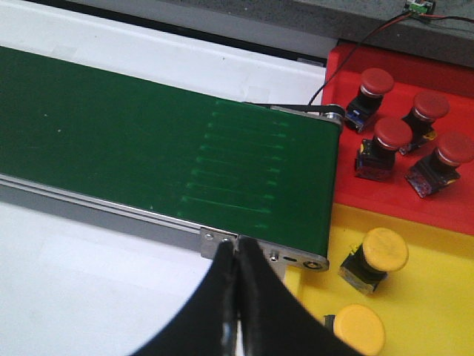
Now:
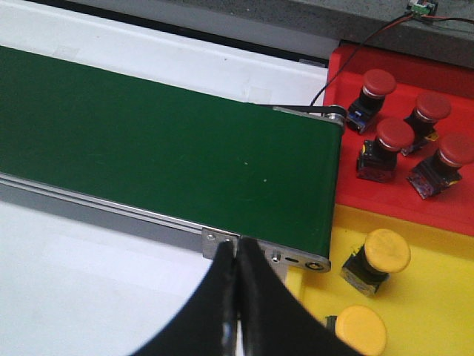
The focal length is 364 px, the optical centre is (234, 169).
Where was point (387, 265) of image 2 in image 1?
[386, 264]
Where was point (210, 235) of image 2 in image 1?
[208, 235]
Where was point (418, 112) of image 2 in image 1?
[416, 111]
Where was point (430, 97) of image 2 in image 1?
[428, 96]
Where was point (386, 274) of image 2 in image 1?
[385, 273]
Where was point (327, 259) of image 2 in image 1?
[326, 258]
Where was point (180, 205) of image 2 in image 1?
[178, 204]
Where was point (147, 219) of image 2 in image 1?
[146, 219]
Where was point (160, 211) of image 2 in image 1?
[158, 211]
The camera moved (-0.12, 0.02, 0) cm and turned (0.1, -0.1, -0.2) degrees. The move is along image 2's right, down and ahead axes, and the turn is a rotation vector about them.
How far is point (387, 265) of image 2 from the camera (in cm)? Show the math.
Same point in image 1: (386, 264)
Lens distortion: small
Corrected for the turn = (386, 264) rotated by (-0.1, 0.1, 0.2) degrees = (386, 265)
Shift in x = 386 - 387 = -1 px, too small to triangulate
Depth by eye ≈ 30.0 cm
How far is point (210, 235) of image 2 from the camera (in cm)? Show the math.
Same point in image 1: (208, 235)
Lens distortion: small
Corrected for the turn = (208, 235) rotated by (-0.1, 0.1, 0.2) degrees = (208, 236)
Shift in x = 208 - 210 = -2 px, too small to triangulate
Depth by eye ≈ 31.9 cm
